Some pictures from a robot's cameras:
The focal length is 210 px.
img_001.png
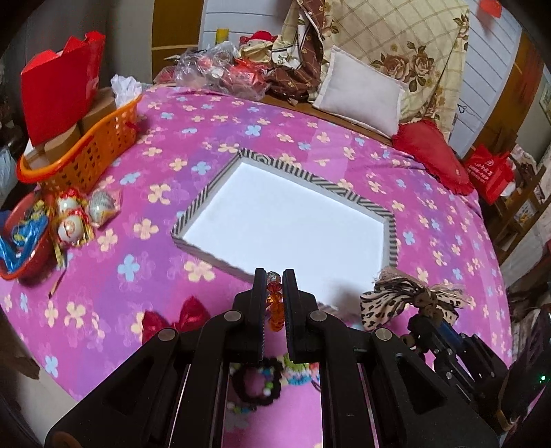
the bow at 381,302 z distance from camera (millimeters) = 184
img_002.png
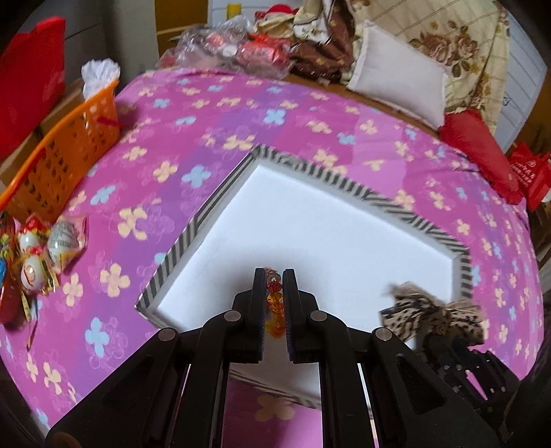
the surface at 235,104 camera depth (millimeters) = 378
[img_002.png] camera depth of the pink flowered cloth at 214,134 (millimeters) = 316
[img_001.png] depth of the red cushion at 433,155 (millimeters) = 637
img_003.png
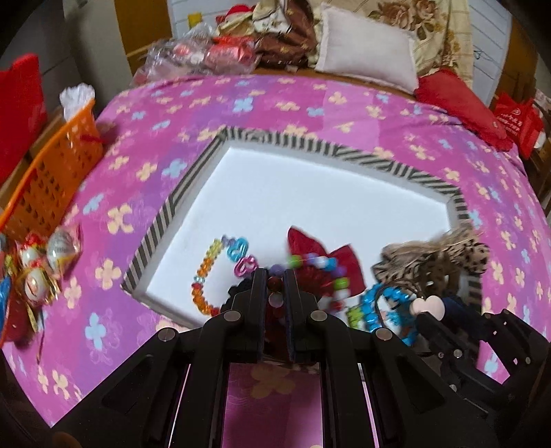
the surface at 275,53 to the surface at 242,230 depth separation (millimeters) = 326
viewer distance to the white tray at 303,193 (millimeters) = 234
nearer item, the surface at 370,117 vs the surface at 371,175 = surface at 371,175
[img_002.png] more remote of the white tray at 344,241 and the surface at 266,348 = white tray at 344,241
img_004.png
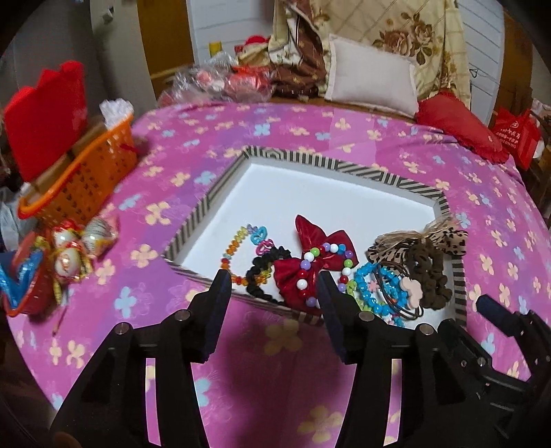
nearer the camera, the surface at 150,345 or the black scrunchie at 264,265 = surface at 150,345
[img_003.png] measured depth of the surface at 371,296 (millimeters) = 159
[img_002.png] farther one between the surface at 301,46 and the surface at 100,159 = surface at 301,46
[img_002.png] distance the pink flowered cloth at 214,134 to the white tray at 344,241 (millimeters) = 258
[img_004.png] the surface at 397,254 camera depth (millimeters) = 216
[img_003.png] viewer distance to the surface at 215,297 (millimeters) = 174
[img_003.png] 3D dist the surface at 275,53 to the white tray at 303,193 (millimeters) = 616
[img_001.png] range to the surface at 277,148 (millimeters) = 482
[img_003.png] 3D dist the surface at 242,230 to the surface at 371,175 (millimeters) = 170
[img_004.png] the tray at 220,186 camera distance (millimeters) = 283
